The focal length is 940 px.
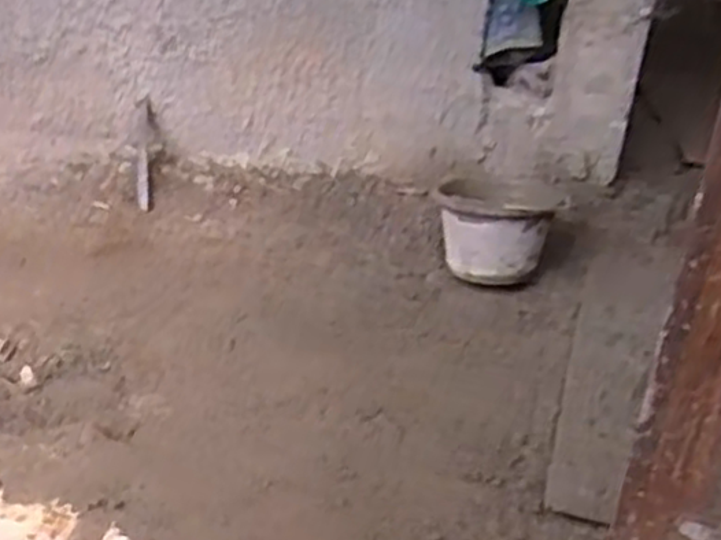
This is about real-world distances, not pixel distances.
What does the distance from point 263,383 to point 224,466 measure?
0.183m

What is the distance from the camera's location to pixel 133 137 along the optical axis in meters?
2.043

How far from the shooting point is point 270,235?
188.1cm

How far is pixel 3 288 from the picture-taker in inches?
71.20

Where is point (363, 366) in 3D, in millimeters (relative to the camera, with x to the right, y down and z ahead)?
(3, 159, 1541)

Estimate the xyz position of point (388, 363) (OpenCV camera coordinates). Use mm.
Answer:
(44, 156, 1561)

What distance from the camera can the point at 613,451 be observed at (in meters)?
1.375

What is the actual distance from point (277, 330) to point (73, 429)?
383 millimetres

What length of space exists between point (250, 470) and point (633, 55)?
0.989m

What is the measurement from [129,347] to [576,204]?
883 millimetres

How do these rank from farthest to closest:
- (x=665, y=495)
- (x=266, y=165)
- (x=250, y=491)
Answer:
(x=266, y=165), (x=250, y=491), (x=665, y=495)

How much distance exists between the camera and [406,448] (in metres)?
1.406

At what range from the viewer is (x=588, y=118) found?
5.985 ft

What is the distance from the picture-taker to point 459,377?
1555mm

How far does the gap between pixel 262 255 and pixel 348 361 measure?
1.151 ft

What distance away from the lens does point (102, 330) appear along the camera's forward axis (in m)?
1.660

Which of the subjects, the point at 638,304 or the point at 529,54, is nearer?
the point at 638,304

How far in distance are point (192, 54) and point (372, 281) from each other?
2.104 ft

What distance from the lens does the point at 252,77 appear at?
1.944 metres

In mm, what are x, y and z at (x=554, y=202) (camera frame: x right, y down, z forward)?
(315, -107, 1637)

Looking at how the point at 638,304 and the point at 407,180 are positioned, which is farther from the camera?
the point at 407,180

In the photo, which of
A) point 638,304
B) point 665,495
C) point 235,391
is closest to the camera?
point 665,495

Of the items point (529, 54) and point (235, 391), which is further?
point (529, 54)
